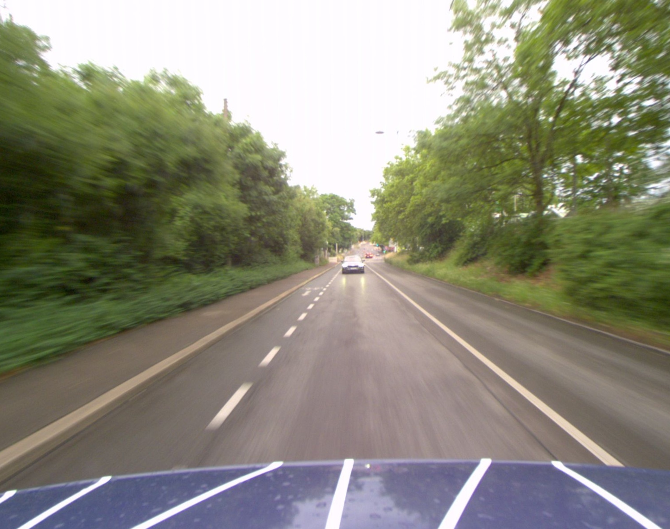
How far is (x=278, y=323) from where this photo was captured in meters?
10.1

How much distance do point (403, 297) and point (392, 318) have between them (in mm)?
4369

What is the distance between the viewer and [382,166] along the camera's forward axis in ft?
136

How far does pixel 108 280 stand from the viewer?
337 inches

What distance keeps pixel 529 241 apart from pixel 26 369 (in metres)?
16.3

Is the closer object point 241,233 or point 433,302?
point 433,302

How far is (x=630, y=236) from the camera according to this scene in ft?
27.9

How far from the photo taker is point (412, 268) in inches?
1454

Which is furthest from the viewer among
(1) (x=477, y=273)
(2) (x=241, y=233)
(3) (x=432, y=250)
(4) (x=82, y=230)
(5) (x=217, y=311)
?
(3) (x=432, y=250)

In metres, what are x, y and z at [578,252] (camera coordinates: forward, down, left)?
(10.18, -0.30, -6.26)

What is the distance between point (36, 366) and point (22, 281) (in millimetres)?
1364

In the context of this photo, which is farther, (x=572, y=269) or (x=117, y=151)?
(x=572, y=269)

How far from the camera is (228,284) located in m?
12.9

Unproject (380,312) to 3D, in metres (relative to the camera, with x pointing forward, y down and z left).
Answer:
(11.03, 1.31, -1.25)

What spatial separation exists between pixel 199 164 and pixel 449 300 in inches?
368

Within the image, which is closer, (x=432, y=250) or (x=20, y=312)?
(x=20, y=312)

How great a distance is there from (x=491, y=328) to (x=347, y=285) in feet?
39.0

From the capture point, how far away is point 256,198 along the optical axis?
17.9 m

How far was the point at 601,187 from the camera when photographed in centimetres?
4113

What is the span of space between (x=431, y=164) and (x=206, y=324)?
1000 inches

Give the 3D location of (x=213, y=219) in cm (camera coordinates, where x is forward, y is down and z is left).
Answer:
(1358, -150, 400)

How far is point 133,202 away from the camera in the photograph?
885cm

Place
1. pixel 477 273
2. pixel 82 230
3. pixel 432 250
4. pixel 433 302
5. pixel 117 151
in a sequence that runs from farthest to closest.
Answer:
pixel 432 250
pixel 477 273
pixel 433 302
pixel 82 230
pixel 117 151
